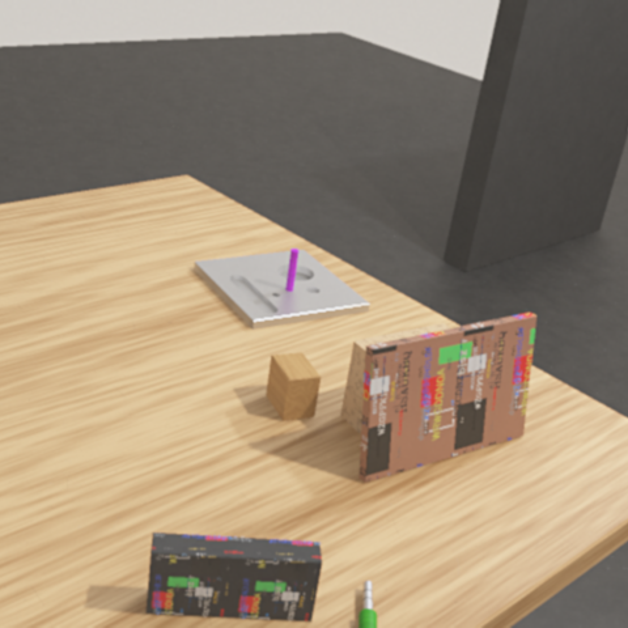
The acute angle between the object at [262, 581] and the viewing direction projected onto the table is 82 degrees.
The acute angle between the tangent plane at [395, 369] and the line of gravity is 11 degrees.
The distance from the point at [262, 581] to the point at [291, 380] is 237mm.
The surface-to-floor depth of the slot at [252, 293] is 5mm.
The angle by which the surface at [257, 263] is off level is 0 degrees.
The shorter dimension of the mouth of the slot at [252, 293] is 19mm.
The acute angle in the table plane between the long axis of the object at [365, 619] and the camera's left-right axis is 88 degrees.
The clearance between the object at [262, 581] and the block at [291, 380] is 214mm.
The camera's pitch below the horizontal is 27 degrees.
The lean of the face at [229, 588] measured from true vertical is 0 degrees.
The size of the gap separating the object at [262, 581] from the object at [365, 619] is 31mm.
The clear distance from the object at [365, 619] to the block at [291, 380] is 207mm.
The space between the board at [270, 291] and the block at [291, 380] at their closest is 121mm.
